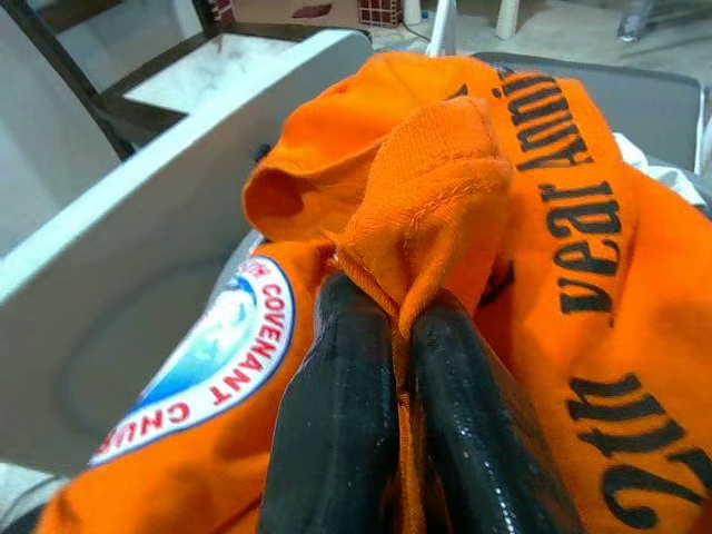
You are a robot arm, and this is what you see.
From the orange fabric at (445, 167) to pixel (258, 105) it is twenty-six centimetres.
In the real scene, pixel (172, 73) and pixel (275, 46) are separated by twenty centimetres, point to point.
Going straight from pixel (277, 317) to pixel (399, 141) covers eight centimetres.
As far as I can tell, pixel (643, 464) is nine centimetres from the camera.
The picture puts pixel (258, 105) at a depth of thirty-one centimetres.
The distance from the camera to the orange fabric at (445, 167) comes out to eight centimetres.
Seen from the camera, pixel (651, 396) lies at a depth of ten centimetres.
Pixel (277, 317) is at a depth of fifteen centimetres.
